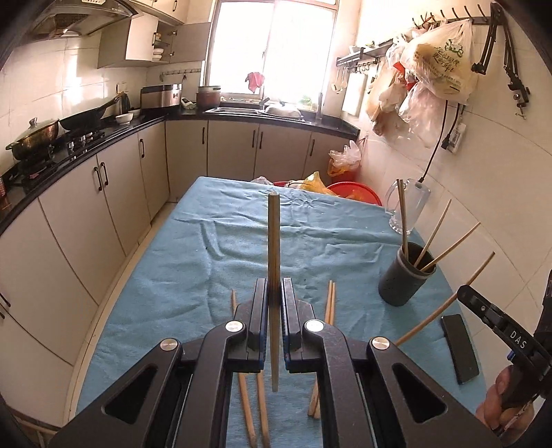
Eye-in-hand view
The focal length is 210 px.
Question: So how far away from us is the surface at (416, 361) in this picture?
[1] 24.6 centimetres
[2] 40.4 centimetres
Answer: [1] 24.6 centimetres

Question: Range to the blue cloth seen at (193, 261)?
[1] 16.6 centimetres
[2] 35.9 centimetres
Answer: [2] 35.9 centimetres

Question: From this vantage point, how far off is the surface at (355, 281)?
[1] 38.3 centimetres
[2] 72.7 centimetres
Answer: [1] 38.3 centimetres

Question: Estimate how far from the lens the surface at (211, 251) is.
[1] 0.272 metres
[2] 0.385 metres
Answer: [2] 0.385 metres

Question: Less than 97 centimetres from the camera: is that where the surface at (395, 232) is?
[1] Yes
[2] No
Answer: [1] Yes

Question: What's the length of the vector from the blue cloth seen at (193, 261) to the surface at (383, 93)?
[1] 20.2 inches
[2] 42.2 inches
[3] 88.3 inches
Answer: [2] 42.2 inches

